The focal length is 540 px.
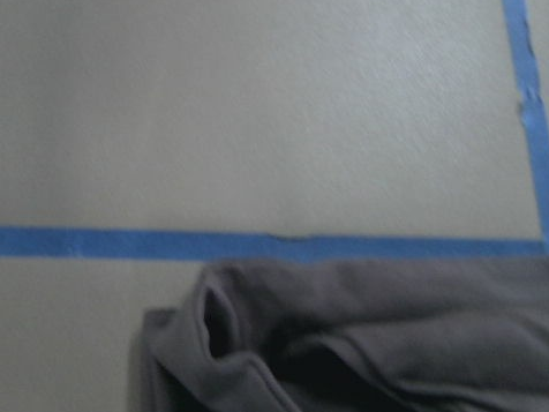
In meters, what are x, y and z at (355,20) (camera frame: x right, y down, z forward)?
(0.033, -0.075, 0.215)

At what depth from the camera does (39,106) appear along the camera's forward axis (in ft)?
0.62

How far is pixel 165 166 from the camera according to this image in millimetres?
190

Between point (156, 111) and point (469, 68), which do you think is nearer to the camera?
point (156, 111)

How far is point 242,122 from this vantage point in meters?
0.20

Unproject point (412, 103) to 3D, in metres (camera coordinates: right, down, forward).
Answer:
(0.054, -0.040, 0.211)

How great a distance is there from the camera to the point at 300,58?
0.675ft

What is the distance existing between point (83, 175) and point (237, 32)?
0.08 m

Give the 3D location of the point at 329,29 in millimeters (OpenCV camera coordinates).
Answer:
(22, -70, 211)

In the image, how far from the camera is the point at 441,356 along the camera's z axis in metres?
0.18

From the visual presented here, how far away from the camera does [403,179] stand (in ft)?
0.67

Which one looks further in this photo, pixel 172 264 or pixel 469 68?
pixel 469 68

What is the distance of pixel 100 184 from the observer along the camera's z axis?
0.19 metres

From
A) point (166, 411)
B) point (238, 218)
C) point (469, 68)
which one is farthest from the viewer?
point (469, 68)

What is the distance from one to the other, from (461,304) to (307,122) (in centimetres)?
8.5

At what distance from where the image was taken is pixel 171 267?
0.603ft

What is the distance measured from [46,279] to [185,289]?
0.151 ft

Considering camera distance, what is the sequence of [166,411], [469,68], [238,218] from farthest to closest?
[469,68] > [238,218] > [166,411]

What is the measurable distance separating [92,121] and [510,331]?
6.36 inches

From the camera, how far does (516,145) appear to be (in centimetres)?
21.1

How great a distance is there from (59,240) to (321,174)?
0.10m

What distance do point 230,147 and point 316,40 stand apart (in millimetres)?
56
